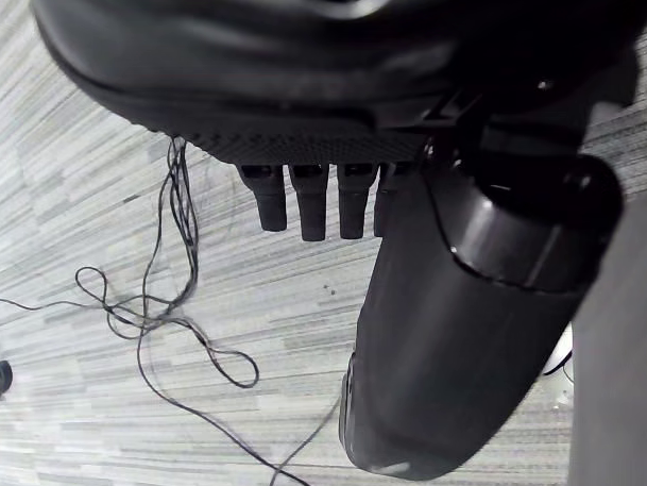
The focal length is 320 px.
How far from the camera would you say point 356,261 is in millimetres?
569

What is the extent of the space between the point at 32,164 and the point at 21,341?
2.079 feet

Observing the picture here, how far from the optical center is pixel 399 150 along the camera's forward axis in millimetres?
66

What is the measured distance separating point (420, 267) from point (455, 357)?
0.020m

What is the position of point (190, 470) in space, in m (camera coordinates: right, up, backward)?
(-0.344, -0.591, -0.833)

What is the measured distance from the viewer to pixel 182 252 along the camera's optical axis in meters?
0.768

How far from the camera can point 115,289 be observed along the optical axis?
898 mm

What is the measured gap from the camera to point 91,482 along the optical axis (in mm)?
1068

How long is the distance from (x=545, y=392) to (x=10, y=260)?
1558 mm

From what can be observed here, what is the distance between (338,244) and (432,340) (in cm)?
51.9

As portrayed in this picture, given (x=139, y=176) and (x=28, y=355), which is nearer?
(x=139, y=176)

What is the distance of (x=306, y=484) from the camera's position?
0.665 metres

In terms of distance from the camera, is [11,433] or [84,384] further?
[11,433]

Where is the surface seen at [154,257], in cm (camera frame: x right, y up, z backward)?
(-41.2, -3.8, -81.5)

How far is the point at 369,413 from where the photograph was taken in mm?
88

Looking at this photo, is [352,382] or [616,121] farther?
[616,121]

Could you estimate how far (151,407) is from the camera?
0.882m

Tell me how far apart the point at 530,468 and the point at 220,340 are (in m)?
0.632

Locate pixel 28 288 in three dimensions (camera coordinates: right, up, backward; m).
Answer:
(-0.969, -0.152, -1.108)

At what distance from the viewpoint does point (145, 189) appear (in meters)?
0.804

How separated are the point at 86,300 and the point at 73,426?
0.476 metres

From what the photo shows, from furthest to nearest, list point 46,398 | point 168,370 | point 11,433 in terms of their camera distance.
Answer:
point 11,433, point 46,398, point 168,370

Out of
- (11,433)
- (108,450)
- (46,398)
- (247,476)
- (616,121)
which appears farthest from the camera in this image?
(11,433)
